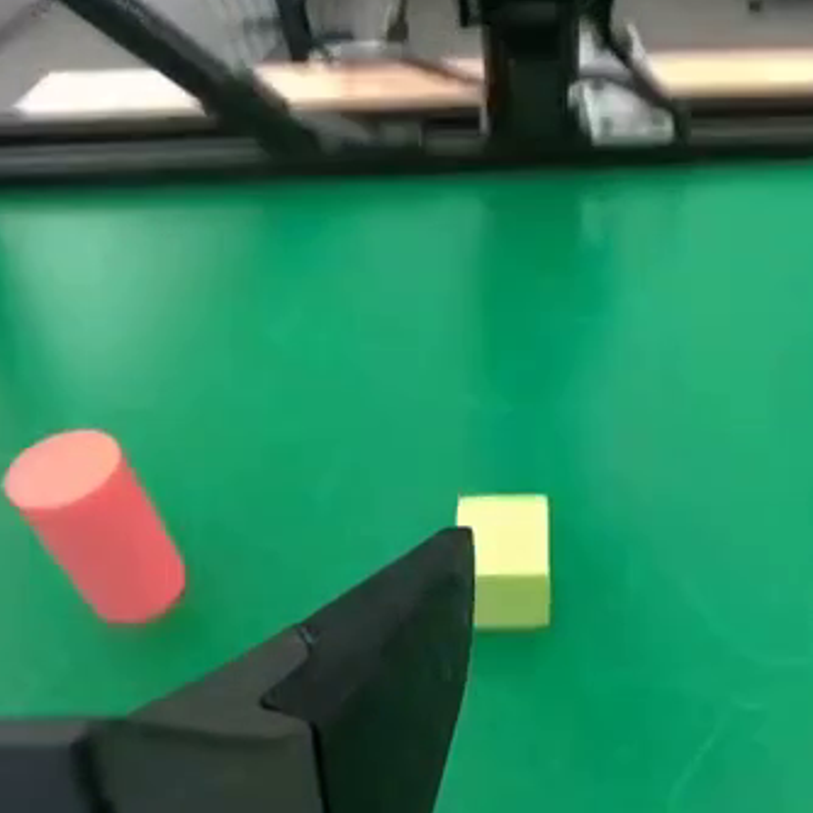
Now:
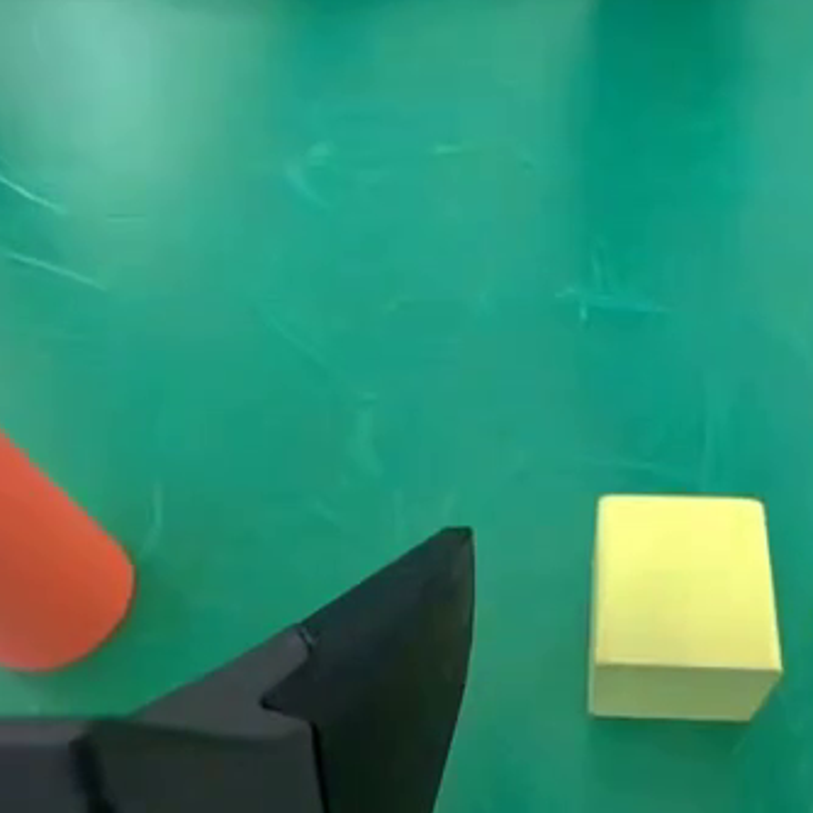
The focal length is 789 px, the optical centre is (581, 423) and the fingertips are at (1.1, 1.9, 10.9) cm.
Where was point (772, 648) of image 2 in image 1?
[544, 564]
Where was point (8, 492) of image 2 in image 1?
[132, 510]
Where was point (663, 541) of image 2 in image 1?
[490, 517]
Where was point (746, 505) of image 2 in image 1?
[536, 498]
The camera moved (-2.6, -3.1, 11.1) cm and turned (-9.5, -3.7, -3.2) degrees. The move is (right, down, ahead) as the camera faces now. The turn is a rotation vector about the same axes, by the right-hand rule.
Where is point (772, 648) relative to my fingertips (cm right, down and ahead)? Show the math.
Same point in image 1: (544, 564)
Lens distortion: small
Without the rotation = (544, 564) rotated by (9.5, 3.7, 3.2) degrees = (591, 431)
Shift in y = 431 − 648 = -217 px
Pixels from centre = 431 − 423 = 8 px
Depth = (focal length × move down − pixels from centre × move ahead) / shift = (789 × (-3.1) − 8 × 11.1) / (-217) = (-2445.9 − 88.8) / (-217) = -2534.7 / (-217) = 11.7 cm
Right of the camera = (x − centre x) × depth / focal length = (772 − 581) × 11.7 / 789 = 2.8 cm
Down from the camera = (y − centre y) × depth / focal length = (648 − 423) × 11.7 / 789 = 3.3 cm
Offset = (right, down, depth) − fingertips = (2.8, 3.3, 11.7) − (1.1, 1.9, 10.9) = (1.7, 1.4, 0.8) cm
Would the fingertips close on that exact spot? maybe
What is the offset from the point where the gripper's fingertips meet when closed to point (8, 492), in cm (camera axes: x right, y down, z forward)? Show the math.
Same point in image 1: (132, 510)
Lens distortion: small
Without the rotation = (132, 510) rotated by (9.5, 3.7, 3.2) degrees = (198, 355)
Shift in x = 198 − 8 = 190 px
Pixels from centre = 198 − 581 = -383 px
Depth = (focal length × move right − pixels from centre × move ahead) / shift = (789 × (-2.6) − (-383) × 11.1) / 190 = (-2051.4 − (-4251.3)) / 190 = 2199.9 / 190 = 11.6 cm
Right of the camera = (x − centre x) × depth / focal length = (8 − 581) × 11.6 / 789 = -8.4 cm
Down from the camera = (y − centre y) × depth / focal length = (492 − 423) × 11.6 / 789 = 1.0 cm
Offset = (right, down, depth) − fingertips = (-8.4, 1.0, 11.6) − (1.1, 1.9, 10.9) = (-9.5, -0.9, 0.7) cm
Would the fingertips close on that exact spot? no
